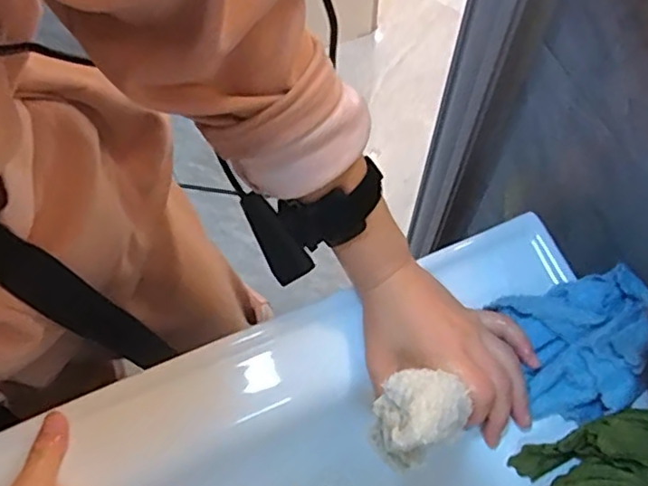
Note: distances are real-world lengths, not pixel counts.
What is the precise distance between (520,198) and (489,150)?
0.06m

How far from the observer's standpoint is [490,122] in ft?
1.99

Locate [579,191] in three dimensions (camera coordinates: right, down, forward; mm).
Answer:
(226, -45, 527)

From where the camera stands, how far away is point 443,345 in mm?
415

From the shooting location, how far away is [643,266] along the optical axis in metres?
0.48

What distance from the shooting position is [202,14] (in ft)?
0.94

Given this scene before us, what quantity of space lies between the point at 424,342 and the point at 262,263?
1071 millimetres

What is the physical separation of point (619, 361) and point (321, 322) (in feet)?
0.71

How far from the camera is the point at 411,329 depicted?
0.42m

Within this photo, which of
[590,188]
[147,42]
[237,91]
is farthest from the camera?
[590,188]

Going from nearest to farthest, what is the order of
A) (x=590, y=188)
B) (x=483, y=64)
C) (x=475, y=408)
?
(x=475, y=408) → (x=590, y=188) → (x=483, y=64)

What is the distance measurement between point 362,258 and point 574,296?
15.9 cm

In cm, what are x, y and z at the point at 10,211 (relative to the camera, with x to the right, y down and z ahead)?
(-18.1, -1.8, 36.3)

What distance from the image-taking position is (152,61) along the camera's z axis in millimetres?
315

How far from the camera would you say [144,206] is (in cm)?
52.7

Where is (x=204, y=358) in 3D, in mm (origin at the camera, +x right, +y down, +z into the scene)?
(-90, 88, 467)

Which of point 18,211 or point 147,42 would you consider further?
point 18,211

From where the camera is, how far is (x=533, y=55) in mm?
508

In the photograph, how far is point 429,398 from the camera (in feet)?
1.20

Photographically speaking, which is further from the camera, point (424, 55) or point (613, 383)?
point (424, 55)

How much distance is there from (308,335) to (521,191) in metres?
0.27

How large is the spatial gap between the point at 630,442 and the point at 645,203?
7.32 inches

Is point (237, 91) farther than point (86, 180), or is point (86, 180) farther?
point (86, 180)
